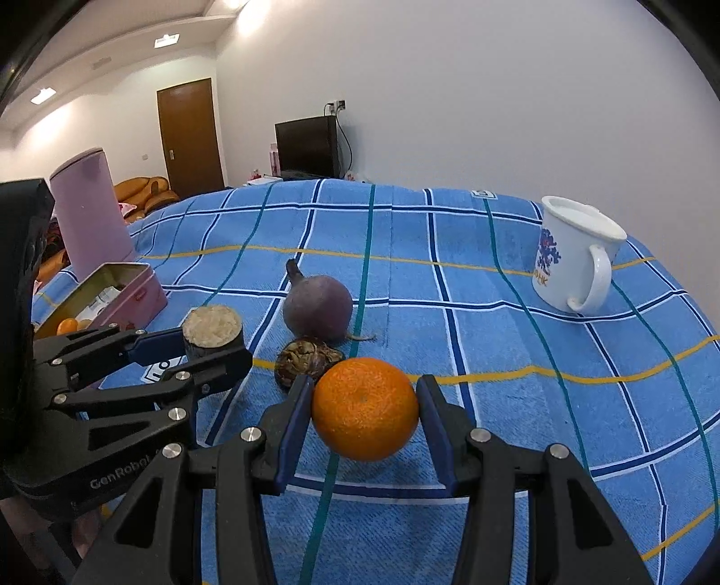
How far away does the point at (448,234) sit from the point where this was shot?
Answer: roughly 0.312 meters
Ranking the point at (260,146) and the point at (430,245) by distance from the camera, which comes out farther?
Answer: the point at (260,146)
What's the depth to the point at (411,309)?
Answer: roughly 0.233 meters
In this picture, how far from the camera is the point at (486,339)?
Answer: roughly 0.195 meters
